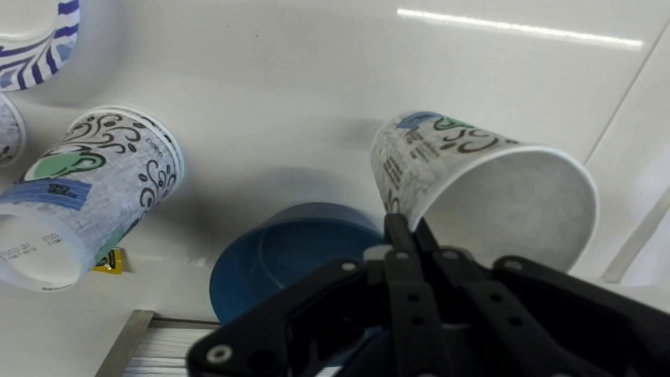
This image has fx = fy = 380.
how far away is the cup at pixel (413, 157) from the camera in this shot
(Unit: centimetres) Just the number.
17.8
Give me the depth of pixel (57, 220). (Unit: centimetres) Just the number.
21.6
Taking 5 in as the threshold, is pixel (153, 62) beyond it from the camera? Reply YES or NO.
YES
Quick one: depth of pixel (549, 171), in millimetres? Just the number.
177
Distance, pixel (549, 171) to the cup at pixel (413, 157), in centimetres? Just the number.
6.3
